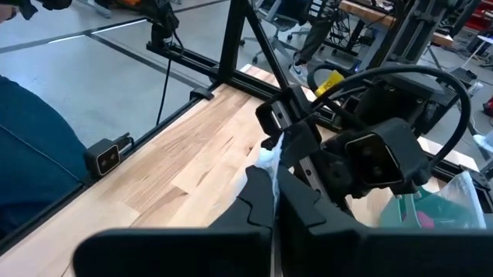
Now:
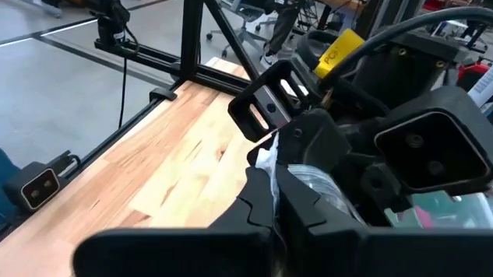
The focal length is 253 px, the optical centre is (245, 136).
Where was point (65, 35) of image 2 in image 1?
[114, 34]
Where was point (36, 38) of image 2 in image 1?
[87, 35]
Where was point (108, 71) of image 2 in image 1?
[148, 70]
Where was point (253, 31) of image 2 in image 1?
[285, 40]
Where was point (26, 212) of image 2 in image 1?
[95, 177]
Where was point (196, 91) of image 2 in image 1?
[231, 93]
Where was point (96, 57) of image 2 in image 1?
[138, 55]
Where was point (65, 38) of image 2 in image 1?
[114, 37]
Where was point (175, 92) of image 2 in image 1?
[212, 92]
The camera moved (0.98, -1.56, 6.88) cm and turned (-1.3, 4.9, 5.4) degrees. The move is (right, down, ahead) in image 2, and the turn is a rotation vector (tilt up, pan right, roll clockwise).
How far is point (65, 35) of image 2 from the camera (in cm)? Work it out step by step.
In image 1: (114, 34)
Lens distortion: small
Corrected for the turn = (114, 34) rotated by (1.3, -4.9, -5.4) degrees = (74, 36)
Disparity in x = 74 - 65 = 9 px, too small to triangulate
Estimated depth ≈ 230.4 cm
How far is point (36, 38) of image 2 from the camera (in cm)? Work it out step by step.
In image 1: (87, 35)
Lens distortion: small
Corrected for the turn = (87, 35) rotated by (1.3, -4.9, -5.4) degrees = (44, 39)
Disparity in x = 44 - 36 = 8 px, too small to triangulate
Estimated depth ≈ 212.9 cm
